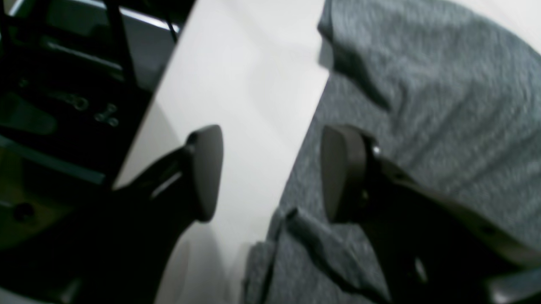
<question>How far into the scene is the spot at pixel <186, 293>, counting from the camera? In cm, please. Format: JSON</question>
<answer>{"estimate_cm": 21.1}</answer>
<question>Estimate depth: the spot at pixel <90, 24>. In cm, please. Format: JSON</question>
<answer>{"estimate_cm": 72.0}</answer>
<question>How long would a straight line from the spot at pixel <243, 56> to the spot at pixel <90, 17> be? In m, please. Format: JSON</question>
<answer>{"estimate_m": 0.774}</answer>
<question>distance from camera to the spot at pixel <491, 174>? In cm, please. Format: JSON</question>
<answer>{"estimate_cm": 23.5}</answer>
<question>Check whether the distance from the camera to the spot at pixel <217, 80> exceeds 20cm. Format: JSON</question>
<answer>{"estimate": true}</answer>
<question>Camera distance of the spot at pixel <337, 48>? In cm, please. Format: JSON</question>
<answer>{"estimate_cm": 25.9}</answer>
